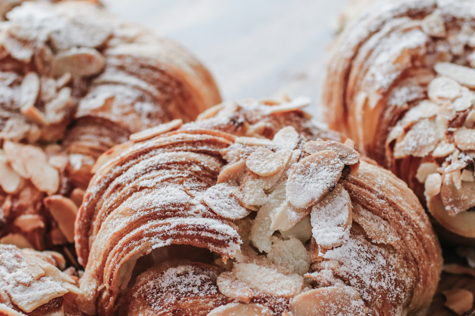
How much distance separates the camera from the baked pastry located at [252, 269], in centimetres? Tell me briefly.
I'd estimate 26.1cm.
